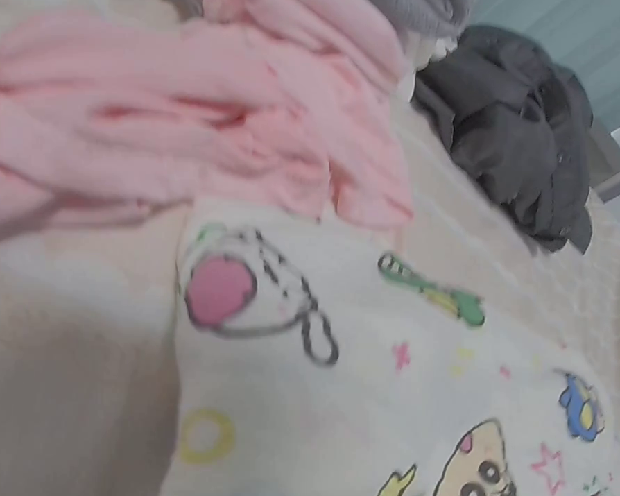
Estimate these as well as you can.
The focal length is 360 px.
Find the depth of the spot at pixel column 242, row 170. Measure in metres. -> 0.14 metres.
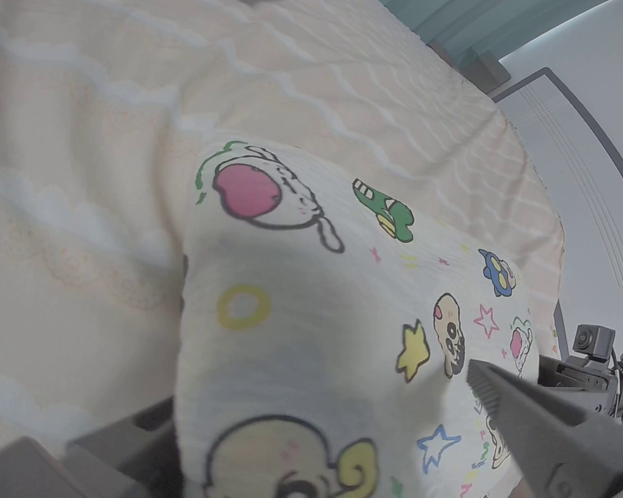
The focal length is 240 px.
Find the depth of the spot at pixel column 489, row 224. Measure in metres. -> 0.33 metres.
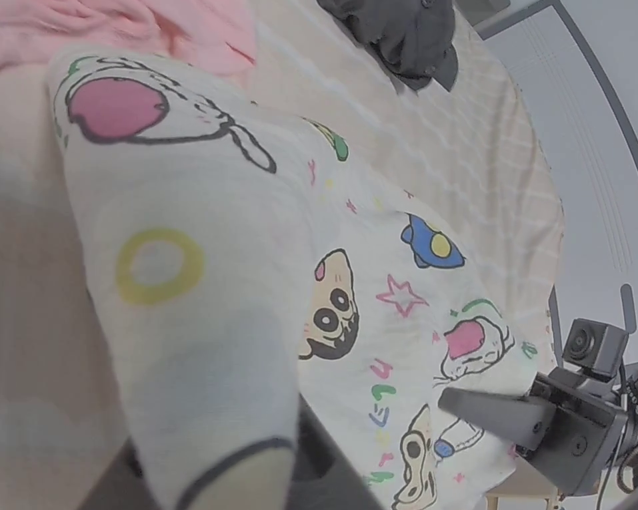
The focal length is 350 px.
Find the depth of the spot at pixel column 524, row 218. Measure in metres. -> 0.83 metres.
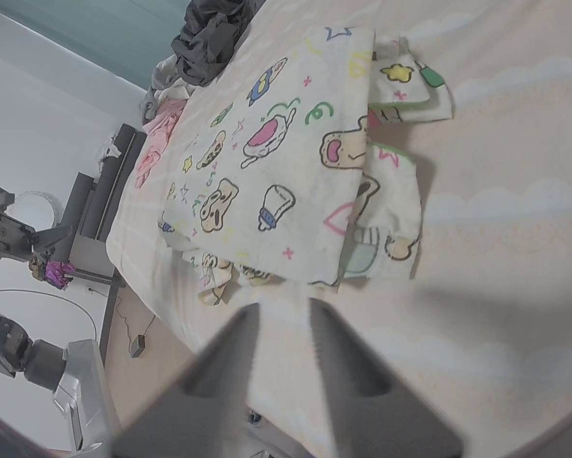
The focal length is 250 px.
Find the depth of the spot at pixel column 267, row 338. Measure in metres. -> 0.20 metres.
